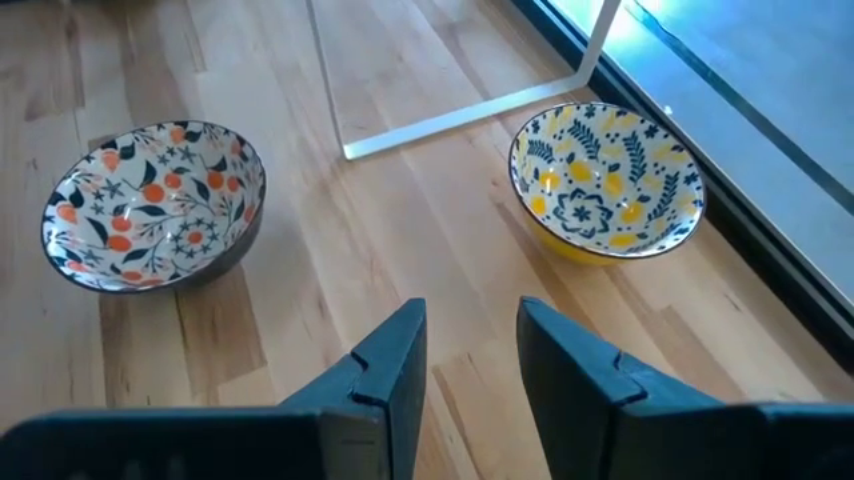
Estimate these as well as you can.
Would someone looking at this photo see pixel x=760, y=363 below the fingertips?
Yes.
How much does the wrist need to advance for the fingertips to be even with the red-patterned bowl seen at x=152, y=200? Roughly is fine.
About 0.18 metres.
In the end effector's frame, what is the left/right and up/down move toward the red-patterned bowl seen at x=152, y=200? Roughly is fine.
Left: 0.20 metres and down: 0.02 metres.
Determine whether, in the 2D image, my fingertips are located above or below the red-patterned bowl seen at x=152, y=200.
Below.
